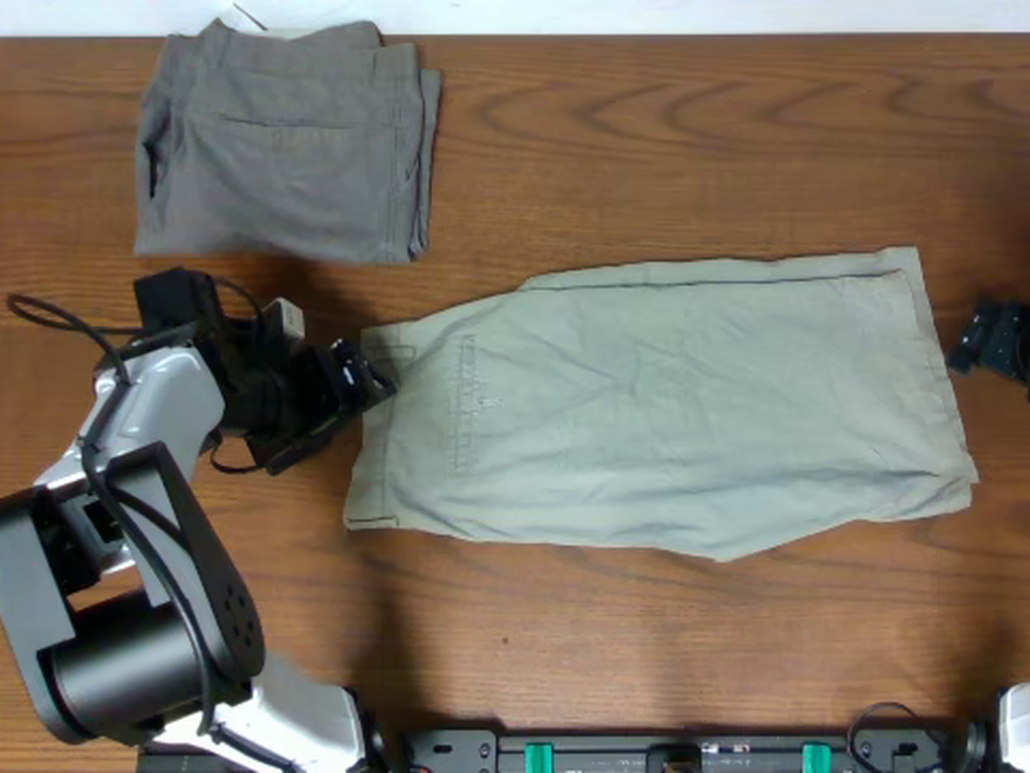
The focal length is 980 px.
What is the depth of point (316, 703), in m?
0.65
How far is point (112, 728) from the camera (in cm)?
47.4
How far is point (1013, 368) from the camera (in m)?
0.79
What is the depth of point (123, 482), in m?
0.46
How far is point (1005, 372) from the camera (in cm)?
79.1
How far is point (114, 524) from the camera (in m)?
0.49
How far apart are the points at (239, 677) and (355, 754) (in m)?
0.22
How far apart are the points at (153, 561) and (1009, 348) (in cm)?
64.4
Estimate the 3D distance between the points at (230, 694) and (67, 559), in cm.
10.7
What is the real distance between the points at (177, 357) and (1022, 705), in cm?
60.2
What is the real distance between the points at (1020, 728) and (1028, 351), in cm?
28.6
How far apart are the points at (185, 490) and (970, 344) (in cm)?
62.1
